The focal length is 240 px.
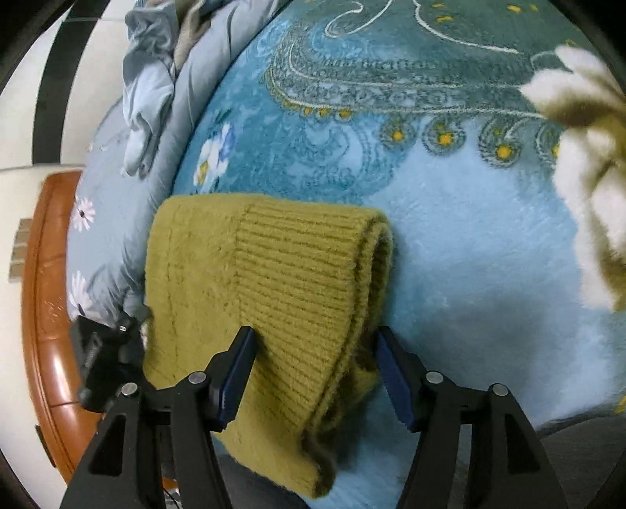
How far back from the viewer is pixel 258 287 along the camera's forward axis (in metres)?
0.112

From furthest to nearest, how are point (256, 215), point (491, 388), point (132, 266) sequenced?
point (132, 266), point (256, 215), point (491, 388)

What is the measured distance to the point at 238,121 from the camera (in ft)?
0.628

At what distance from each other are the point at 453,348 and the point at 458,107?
112mm

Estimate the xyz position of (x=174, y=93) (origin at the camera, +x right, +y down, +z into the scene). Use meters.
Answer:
(-0.185, -0.239, 0.221)

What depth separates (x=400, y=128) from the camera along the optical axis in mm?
99

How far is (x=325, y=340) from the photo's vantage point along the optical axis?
9.4 centimetres

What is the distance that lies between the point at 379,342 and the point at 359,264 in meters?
0.037

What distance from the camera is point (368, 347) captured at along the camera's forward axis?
10.5 cm

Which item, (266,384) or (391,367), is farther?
(266,384)

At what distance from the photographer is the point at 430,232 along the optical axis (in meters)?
0.096

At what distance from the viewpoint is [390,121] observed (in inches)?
4.01

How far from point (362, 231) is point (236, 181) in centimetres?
15.4

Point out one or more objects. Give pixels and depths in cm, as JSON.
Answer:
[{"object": "grey-blue duvet", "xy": [117, 203], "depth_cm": 55.2}, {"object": "blue blanket", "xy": [470, 242], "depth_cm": 8.4}, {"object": "sweater", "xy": [274, 281], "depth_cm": 10.6}]

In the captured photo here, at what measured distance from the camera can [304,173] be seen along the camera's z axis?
0.469 ft

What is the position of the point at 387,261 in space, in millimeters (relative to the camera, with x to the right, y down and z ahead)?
(34, -3, 100)

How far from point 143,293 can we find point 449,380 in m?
0.673

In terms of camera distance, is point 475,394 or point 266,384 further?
point 266,384
